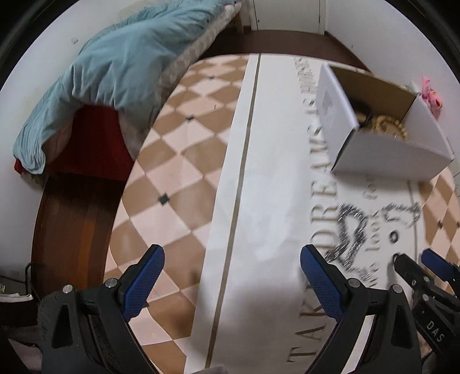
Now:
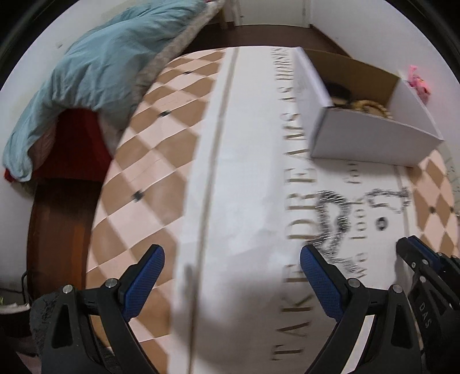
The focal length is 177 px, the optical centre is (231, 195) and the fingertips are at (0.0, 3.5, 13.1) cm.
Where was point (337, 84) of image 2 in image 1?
[358, 100]
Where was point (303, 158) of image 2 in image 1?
[325, 172]
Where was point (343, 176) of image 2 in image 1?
[361, 190]
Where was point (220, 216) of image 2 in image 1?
[248, 224]
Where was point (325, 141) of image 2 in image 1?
[348, 158]
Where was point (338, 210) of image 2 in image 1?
[356, 223]
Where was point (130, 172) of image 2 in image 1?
[154, 175]
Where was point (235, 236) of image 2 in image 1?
[261, 243]
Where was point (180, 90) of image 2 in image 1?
[205, 96]
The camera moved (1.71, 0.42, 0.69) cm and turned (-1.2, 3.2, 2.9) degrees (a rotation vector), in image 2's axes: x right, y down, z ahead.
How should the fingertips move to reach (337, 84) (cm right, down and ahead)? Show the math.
Same point in image 1: (358, 100)
Lens distortion: too large to triangulate
Estimated depth ~ 17.5 cm
Right of the camera ~ 14.7 cm
Down from the camera ~ -15.3 cm
From the fingertips = (right, down, depth) - fingertips = (14.7, -15.3, 17.5) - (0.0, 3.5, 13.1) = (14.7, -18.8, 4.4) cm
If I closed now, would that point be between the fingertips? no
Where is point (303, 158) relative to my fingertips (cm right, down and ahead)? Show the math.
Same point in image 1: (325, 172)
Lens distortion: too large to triangulate
Estimated depth ~ 16.7 cm
Right of the camera ~ 7.3 cm
Down from the camera ~ -3.8 cm
From the fingertips = (right, down, depth) - fingertips = (7.3, -3.8, 16.7) - (0.0, 3.5, 13.1) = (7.3, -7.3, 3.6) cm
If I closed now, would that point be between the fingertips? no
